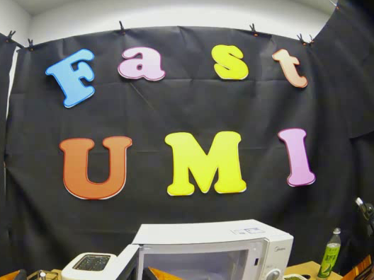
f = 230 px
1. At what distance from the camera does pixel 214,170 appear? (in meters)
It's 0.905 meters away.
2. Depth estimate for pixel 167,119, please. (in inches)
The depth is 37.2 inches.
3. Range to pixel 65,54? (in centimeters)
97.6 centimeters or so.
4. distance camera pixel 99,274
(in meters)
Pixel 99,274 sits about 0.370 meters away.
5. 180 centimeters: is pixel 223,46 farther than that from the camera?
No.
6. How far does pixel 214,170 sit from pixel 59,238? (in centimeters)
Somewhere around 69.5 centimeters.
